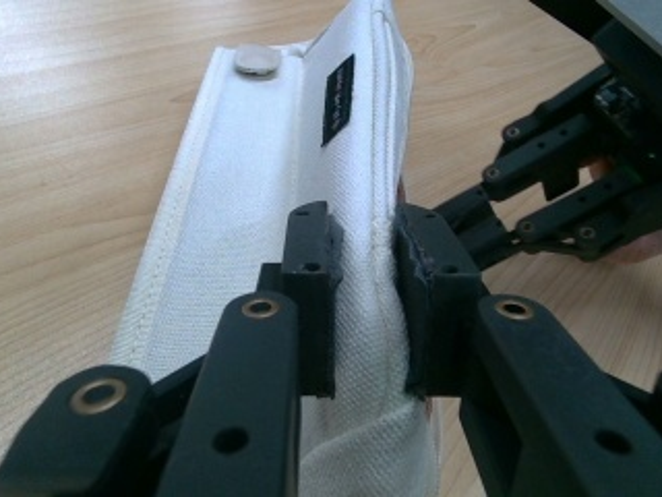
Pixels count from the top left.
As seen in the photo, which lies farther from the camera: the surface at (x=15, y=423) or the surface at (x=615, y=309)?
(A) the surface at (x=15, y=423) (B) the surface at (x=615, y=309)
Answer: (B) the surface at (x=615, y=309)
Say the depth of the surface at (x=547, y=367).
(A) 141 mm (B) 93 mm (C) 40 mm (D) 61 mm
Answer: (D) 61 mm
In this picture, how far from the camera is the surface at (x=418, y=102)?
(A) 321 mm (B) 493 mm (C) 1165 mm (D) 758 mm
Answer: (A) 321 mm
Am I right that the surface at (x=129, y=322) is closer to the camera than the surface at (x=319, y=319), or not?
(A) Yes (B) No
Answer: (B) No
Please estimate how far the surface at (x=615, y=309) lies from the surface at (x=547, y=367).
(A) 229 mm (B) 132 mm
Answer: (A) 229 mm
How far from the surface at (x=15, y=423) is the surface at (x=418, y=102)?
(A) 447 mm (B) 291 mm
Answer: (B) 291 mm
